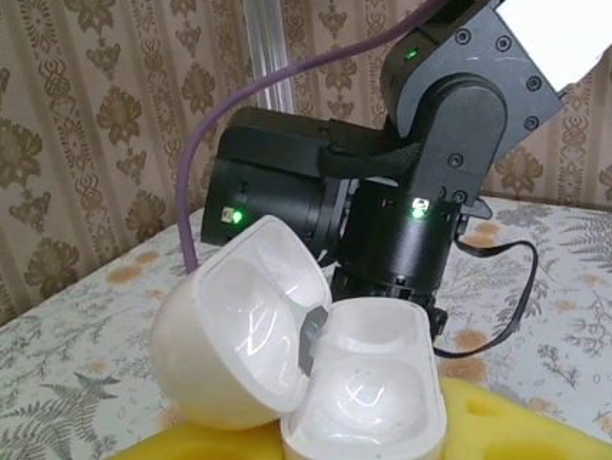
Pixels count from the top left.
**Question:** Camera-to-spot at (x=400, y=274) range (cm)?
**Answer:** 27.0cm

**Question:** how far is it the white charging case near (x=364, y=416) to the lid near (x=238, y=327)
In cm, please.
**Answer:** 1.9cm

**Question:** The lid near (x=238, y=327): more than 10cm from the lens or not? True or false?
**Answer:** false

